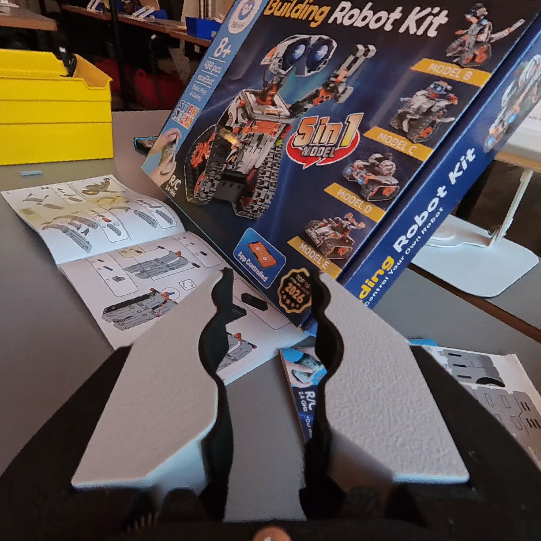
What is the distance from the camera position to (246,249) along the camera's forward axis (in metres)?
0.277

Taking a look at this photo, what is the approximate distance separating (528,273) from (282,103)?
0.322 m

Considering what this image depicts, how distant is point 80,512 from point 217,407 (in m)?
0.029

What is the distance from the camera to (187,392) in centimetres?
7.8

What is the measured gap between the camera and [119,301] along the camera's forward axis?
0.274 metres

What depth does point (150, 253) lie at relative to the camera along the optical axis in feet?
1.072

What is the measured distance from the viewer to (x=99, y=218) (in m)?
0.352

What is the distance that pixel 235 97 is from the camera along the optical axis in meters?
0.348

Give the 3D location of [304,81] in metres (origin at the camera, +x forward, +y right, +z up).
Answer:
(0.293, 0.027, 0.146)

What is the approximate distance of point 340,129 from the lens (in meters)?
0.254

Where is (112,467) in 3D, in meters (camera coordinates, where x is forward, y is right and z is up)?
(0.063, -0.029, -0.036)

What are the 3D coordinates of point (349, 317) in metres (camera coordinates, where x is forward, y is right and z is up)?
(0.103, 0.023, -0.014)

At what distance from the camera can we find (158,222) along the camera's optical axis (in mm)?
369

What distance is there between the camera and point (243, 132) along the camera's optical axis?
1.059 feet

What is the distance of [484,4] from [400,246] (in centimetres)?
14.3

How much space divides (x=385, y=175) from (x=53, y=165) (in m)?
0.457
